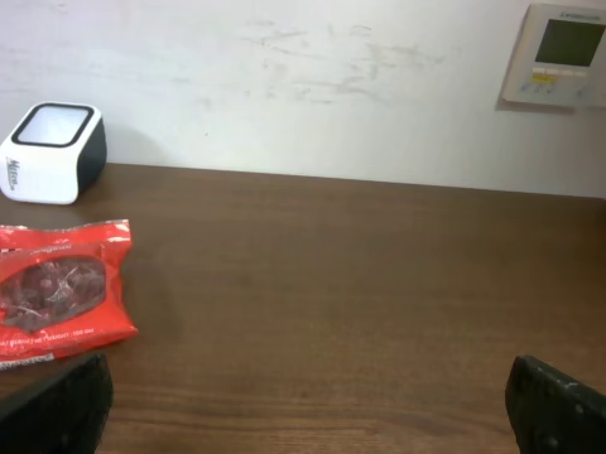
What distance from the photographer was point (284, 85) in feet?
1.896

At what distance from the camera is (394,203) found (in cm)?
58.2

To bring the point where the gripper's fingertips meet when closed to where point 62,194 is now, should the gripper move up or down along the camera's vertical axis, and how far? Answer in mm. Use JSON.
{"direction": "up", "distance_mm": 72}

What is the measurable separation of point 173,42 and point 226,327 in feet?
1.321

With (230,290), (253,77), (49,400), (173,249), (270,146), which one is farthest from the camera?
(270,146)

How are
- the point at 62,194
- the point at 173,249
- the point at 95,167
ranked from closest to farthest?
the point at 173,249 < the point at 62,194 < the point at 95,167

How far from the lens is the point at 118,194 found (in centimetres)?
52.4

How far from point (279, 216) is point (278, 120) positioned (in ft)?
0.545

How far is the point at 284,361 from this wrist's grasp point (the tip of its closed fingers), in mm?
229

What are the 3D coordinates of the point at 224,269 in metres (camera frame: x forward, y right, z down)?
(0.409, -0.078, 0.042)

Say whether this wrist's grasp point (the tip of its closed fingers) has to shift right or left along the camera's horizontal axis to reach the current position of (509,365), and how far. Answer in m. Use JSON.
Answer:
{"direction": "right", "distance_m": 0.167}

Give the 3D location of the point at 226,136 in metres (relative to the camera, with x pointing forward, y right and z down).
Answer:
(0.610, -0.113, -0.134)

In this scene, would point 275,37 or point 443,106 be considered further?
point 443,106

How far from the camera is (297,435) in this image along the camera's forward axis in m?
0.260

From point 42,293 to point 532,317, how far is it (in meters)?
0.424

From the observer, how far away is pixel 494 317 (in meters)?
0.383

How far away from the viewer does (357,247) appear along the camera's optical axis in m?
0.468

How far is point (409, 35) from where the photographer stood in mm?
553

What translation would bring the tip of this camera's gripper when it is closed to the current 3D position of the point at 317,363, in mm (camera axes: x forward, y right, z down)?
(218, 10, 70)

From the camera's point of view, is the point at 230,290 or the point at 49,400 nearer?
the point at 49,400

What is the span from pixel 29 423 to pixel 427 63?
611mm

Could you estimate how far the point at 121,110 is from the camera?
58.2 cm

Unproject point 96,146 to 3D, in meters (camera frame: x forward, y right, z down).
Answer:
(0.529, -0.266, -0.104)

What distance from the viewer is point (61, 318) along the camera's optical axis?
11.50 inches

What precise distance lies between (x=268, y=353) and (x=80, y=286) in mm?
154

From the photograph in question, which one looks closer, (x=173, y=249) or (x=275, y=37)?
(x=173, y=249)

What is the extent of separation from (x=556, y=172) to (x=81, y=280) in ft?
2.283
